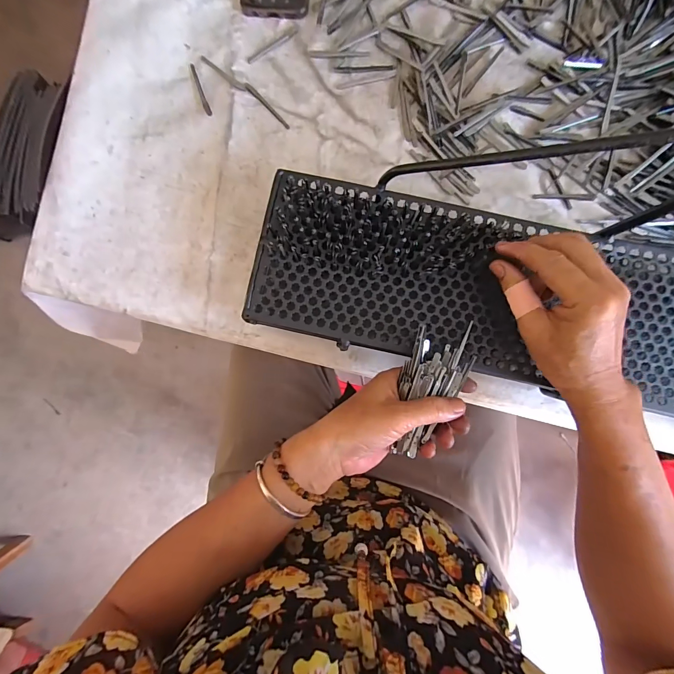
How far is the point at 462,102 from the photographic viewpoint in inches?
15.04

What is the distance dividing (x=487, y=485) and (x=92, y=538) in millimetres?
1103

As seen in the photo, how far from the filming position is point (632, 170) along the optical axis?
14.55 inches

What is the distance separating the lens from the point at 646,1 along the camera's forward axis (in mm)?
372

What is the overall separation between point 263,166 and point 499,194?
26.1cm

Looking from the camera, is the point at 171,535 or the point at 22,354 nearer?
the point at 171,535

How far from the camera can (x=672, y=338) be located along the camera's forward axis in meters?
0.307

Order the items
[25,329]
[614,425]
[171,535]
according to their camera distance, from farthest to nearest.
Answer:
1. [25,329]
2. [171,535]
3. [614,425]

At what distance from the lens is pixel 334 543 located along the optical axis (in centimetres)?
31.8

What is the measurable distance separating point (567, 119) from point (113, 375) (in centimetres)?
112.3

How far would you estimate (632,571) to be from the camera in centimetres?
25.4

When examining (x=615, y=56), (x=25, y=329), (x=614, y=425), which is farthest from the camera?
(x=25, y=329)

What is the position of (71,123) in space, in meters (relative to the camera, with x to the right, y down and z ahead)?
(-0.300, -0.241, 0.393)

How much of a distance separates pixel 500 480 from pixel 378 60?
1.672 ft

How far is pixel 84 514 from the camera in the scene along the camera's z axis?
991mm

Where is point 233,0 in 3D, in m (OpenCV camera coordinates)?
(-0.119, -0.387, 0.399)

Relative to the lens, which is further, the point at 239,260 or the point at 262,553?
the point at 239,260

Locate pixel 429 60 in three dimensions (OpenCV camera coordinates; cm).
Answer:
(10.3, -30.7, 38.6)

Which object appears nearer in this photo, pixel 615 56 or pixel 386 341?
pixel 386 341

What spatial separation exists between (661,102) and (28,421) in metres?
1.492

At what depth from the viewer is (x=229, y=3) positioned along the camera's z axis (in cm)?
40.0

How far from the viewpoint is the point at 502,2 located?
14.86 inches

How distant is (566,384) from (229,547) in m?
0.282
